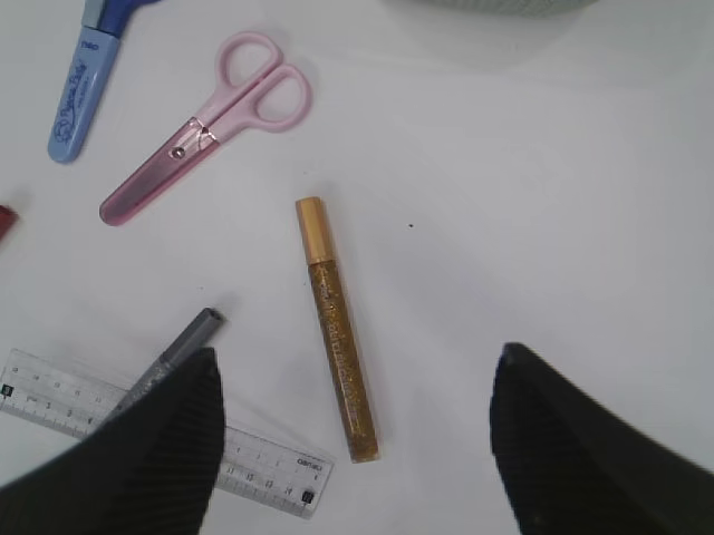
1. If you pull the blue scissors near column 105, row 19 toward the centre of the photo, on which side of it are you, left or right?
right
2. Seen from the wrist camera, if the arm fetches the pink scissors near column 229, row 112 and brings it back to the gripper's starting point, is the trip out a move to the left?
yes
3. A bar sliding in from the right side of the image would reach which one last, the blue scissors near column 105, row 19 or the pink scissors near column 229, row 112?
the blue scissors
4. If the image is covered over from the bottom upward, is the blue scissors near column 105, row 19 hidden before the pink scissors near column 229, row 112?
no
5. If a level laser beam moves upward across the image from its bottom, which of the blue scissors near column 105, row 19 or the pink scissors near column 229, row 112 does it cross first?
the pink scissors
